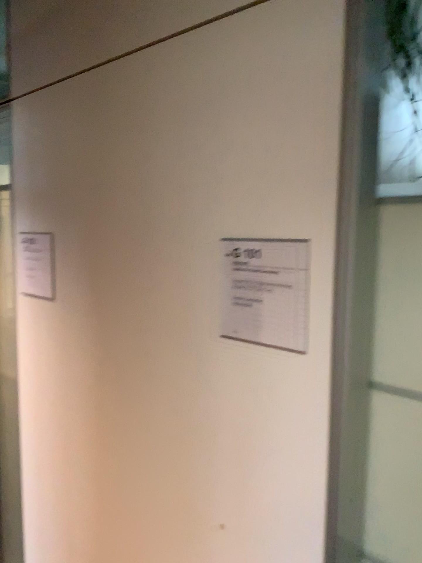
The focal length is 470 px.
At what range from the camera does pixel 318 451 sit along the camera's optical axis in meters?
0.87

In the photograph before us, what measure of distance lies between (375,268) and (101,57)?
93 centimetres

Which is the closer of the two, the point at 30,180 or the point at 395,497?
the point at 395,497

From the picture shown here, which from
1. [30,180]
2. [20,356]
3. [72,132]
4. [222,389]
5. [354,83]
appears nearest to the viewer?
[354,83]

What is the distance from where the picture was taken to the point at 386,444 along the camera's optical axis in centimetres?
89

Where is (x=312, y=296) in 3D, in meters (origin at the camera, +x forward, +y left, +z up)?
(0.86, -0.19, -0.04)

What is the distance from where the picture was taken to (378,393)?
88 cm

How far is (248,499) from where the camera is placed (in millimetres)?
999

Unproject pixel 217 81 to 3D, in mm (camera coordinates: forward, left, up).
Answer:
(975, -16, 405)

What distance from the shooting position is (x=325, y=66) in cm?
81

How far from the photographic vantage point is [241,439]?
3.27 ft

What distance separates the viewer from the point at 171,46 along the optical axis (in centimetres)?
107

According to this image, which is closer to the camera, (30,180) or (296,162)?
(296,162)

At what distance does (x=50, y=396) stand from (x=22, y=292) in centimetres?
39

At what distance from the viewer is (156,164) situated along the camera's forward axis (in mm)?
1123

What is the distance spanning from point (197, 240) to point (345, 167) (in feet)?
1.21

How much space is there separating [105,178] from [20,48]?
0.70 m

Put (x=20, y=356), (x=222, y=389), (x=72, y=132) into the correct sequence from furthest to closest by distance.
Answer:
(x=20, y=356) → (x=72, y=132) → (x=222, y=389)

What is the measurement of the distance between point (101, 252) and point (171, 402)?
1.54 feet

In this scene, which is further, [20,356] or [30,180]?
[20,356]

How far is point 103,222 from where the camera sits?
131 cm

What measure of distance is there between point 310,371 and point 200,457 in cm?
39

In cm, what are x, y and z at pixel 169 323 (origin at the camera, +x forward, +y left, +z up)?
(113, 10, -12)
